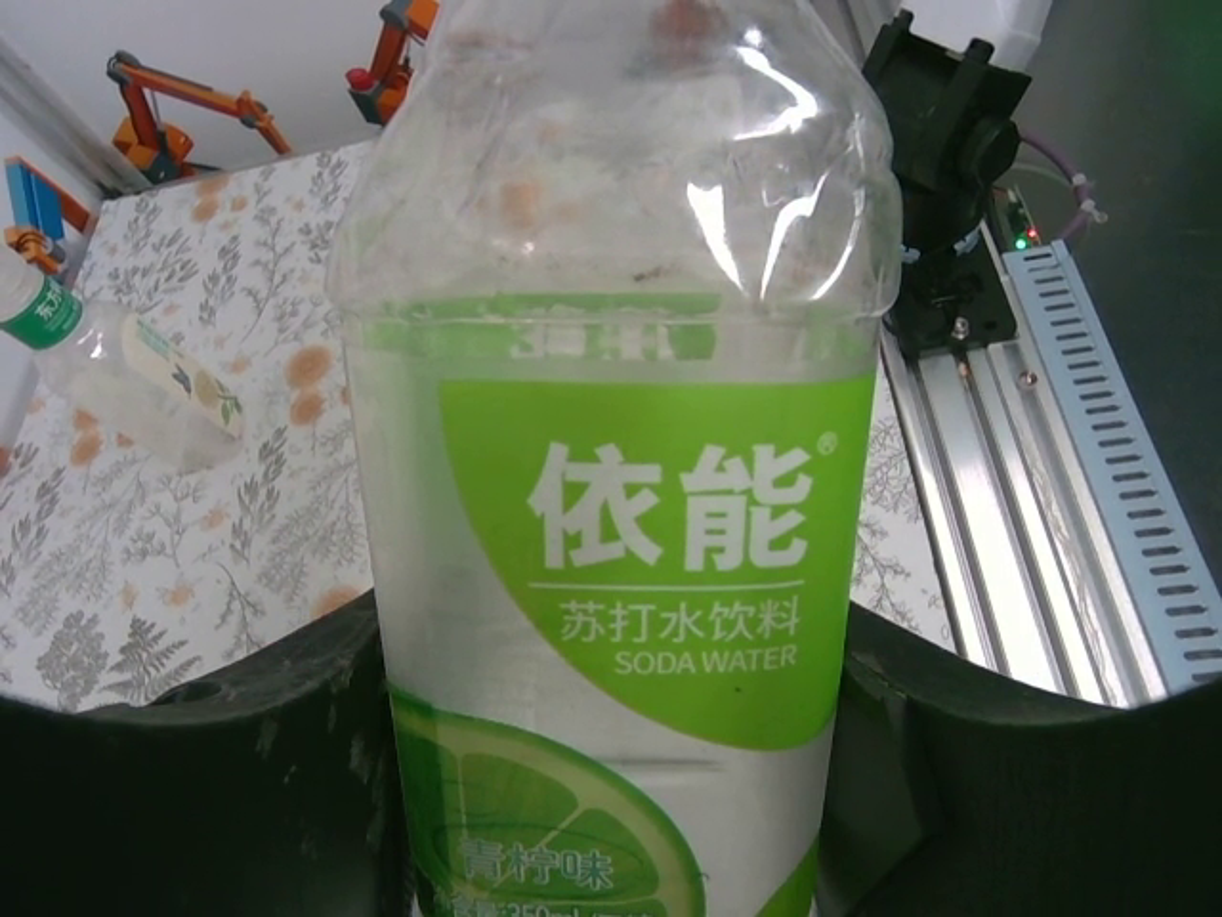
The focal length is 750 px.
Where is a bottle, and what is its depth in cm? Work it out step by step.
Pixel: (100, 354)
Opposite edges: (83, 408), (139, 317)
Apparent size = √((139 − 83)² + (408 − 317)²) = 107 px
True size ≈ 7.1 cm
Depth = focal length × true size ÷ apparent size = 750 × 7.1 ÷ 107 = 49.8 cm
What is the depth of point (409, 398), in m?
0.070
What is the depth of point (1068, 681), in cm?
38.2
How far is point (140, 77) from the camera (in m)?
0.725
